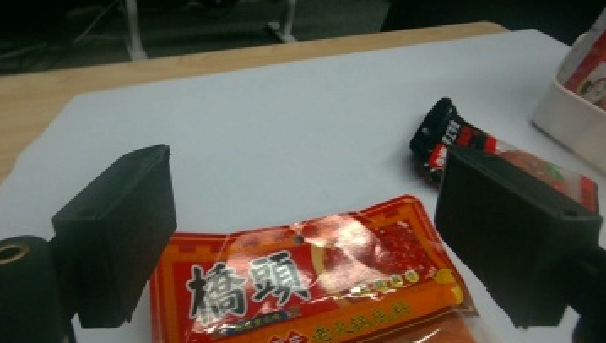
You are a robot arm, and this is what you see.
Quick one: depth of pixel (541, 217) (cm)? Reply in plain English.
7.1cm, roughly.
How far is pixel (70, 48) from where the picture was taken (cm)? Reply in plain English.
The camera is 154.7cm from pixel (70, 48).
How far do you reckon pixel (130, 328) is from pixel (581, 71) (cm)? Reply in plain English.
Estimated: 42.7cm.
